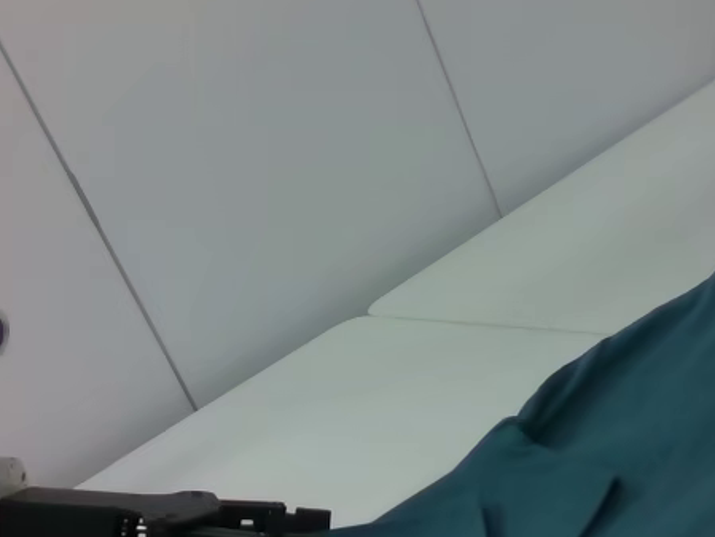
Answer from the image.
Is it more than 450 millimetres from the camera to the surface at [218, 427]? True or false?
True
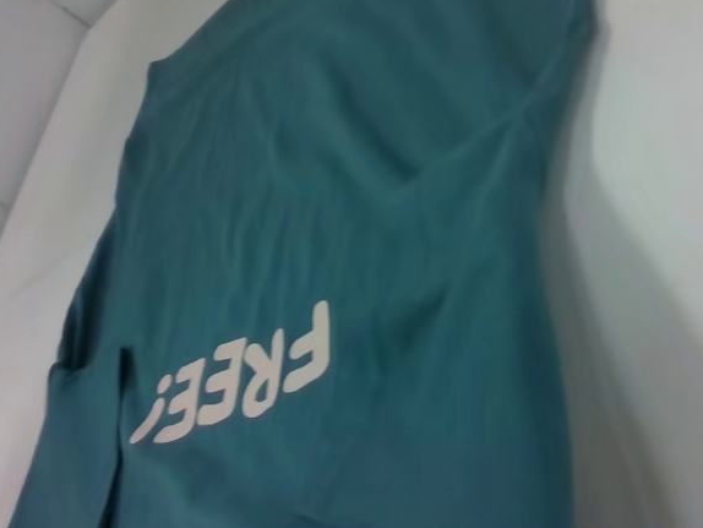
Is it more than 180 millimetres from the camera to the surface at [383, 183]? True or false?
True
